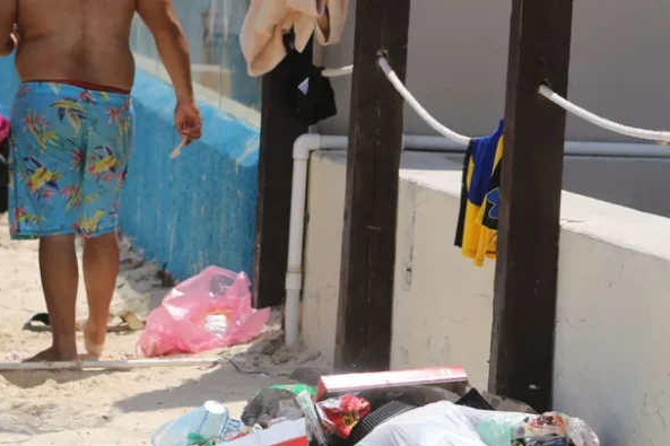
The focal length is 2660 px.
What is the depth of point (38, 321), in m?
12.721
